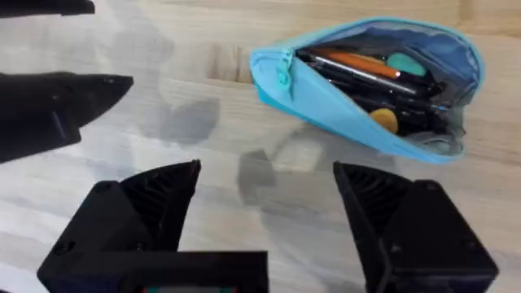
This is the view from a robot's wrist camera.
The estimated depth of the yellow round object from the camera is 0.32 m.
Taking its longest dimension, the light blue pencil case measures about 0.22 m.
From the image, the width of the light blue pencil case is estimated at 0.12 m.
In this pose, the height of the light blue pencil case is 0.10 m.
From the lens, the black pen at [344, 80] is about 0.32 m away.
